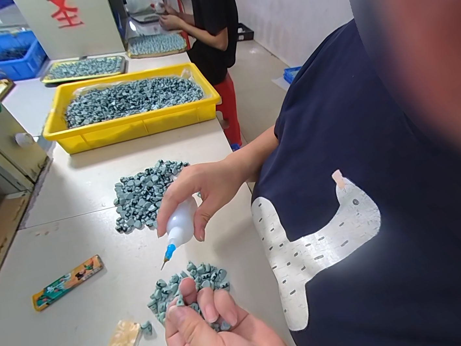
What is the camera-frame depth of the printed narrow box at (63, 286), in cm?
27.8
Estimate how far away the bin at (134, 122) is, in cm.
54.1
